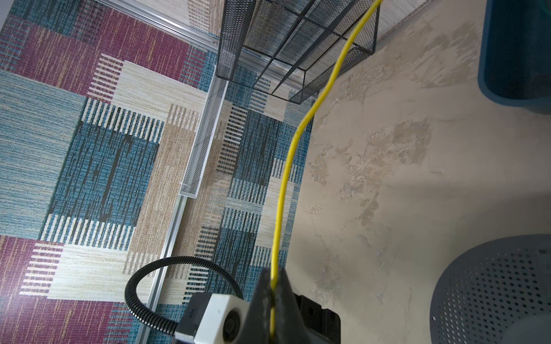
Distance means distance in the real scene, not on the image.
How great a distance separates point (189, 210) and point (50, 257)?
370 mm

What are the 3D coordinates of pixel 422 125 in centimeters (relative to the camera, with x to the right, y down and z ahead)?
(26.8, -7.4, 34.5)

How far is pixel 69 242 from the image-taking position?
0.549 meters

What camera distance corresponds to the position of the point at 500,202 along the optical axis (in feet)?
0.766

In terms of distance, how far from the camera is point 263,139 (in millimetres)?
755

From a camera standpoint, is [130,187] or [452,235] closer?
[452,235]

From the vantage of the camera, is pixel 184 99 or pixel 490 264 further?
pixel 184 99

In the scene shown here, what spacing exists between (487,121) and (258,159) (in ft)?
1.954

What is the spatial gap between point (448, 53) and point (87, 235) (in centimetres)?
94.9

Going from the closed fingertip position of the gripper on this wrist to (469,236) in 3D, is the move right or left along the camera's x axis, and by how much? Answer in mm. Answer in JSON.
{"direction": "right", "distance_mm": 258}

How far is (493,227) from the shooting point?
234 millimetres

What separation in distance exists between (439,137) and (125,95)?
0.808 m

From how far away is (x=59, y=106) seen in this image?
55.2cm

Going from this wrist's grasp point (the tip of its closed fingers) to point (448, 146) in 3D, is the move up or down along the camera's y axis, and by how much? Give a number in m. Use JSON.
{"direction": "up", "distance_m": 0.085}

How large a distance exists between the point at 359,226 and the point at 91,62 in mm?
860

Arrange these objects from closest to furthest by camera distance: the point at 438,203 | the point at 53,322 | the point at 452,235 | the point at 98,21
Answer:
the point at 452,235
the point at 438,203
the point at 53,322
the point at 98,21

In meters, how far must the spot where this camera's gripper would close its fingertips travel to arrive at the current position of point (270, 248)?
0.700

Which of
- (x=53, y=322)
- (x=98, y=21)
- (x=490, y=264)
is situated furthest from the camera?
(x=98, y=21)

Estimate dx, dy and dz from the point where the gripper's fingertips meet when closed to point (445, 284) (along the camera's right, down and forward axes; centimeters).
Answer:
(18.9, 6.7, 11.6)

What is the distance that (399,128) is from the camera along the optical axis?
0.389 metres

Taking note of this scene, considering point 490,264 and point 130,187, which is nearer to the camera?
point 490,264

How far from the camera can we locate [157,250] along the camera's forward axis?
62.4 centimetres

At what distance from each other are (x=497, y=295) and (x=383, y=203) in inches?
8.36

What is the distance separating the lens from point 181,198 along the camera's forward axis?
63.2cm

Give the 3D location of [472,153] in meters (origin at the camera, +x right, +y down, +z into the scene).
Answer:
(0.279, -0.021, 0.270)

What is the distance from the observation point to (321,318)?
206 millimetres

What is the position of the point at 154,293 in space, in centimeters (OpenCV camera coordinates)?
(-36.4, 35.8, 59.6)
